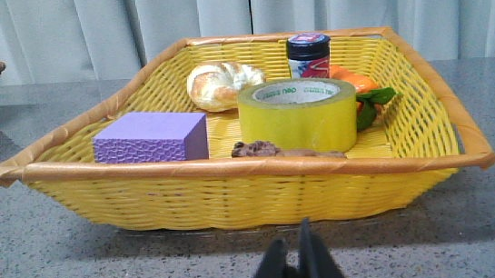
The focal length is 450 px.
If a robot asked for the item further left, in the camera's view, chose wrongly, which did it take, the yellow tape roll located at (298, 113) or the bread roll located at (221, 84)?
the yellow tape roll
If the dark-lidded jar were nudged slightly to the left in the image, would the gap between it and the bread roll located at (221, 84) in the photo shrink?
yes
